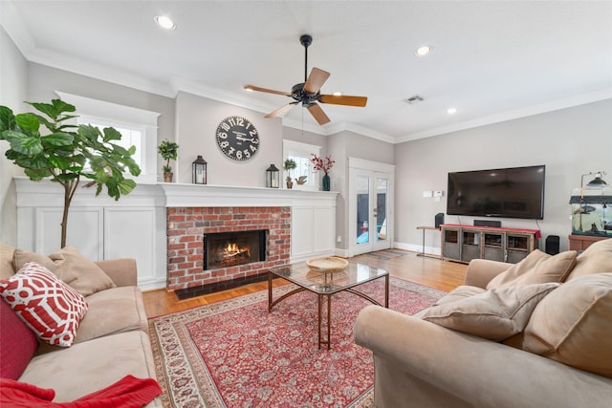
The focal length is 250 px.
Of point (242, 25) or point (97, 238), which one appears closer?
point (242, 25)

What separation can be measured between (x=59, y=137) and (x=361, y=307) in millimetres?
2923

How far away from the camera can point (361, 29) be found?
2236mm

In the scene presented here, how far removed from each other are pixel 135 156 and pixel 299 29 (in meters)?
2.50

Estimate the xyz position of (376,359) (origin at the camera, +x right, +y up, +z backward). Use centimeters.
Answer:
(35, -78, -123)

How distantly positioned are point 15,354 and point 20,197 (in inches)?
88.3

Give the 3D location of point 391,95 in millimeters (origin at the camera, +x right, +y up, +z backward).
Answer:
(1249, 1591, -3592)

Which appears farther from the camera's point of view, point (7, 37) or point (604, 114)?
point (604, 114)

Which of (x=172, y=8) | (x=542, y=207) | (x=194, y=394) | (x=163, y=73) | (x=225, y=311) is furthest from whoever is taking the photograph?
(x=542, y=207)

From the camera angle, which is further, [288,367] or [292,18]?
[292,18]

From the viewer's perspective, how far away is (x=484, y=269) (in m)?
2.03

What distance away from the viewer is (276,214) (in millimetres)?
3990

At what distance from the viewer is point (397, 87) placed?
132 inches

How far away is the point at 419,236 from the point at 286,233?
3076 mm

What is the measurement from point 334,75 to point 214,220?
244 centimetres

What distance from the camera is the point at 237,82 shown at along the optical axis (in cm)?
321

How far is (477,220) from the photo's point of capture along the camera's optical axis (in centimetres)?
452

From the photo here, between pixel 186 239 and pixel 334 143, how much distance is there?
3.24 m

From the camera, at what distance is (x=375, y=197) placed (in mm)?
5383

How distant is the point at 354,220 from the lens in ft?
16.3

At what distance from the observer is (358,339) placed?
1.09 metres

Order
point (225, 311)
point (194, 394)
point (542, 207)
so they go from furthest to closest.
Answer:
point (542, 207), point (225, 311), point (194, 394)

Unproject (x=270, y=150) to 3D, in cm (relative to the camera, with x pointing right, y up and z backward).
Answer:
(-58, 86, -397)
